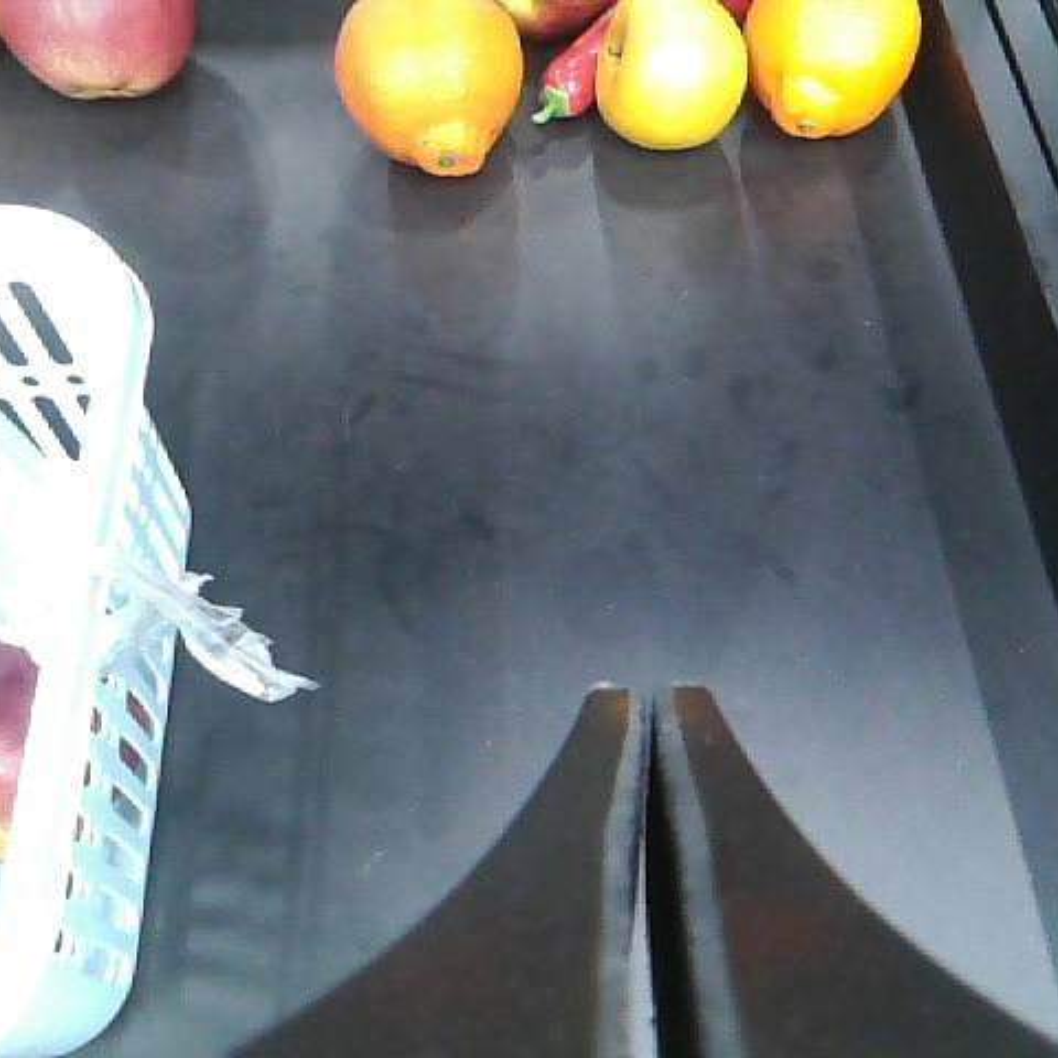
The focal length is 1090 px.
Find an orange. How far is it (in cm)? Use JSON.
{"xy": [428, 71], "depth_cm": 52.8}
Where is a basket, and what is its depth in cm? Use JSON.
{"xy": [47, 298], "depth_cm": 38.3}
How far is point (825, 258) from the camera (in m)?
0.58
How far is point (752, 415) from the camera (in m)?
0.53
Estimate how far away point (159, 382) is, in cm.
51.0
